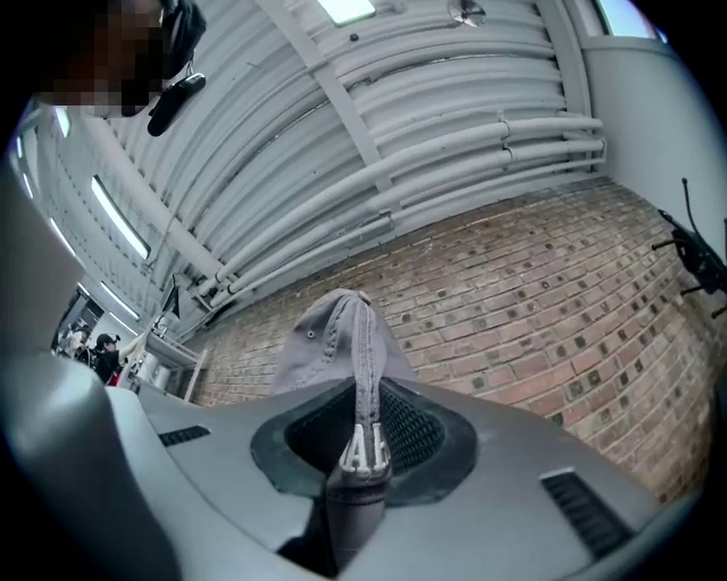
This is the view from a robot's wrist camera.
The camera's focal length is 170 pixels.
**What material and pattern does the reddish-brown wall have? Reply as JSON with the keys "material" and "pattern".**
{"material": "brick", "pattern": "rows of rectangular bricks with some dark spots"}

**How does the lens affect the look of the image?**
The wide fisheye lens bends straight lines into curves and leaves the corners dark.

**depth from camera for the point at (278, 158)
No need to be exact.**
About 0.99 m.

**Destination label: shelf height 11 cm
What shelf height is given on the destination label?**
The label gives a shelf height of 11 cm.

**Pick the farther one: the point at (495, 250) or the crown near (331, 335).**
It's the point at (495, 250).

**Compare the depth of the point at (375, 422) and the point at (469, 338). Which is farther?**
The farther one is the point at (469, 338).

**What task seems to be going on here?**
The gripper seems to be picking up or holding a cap.

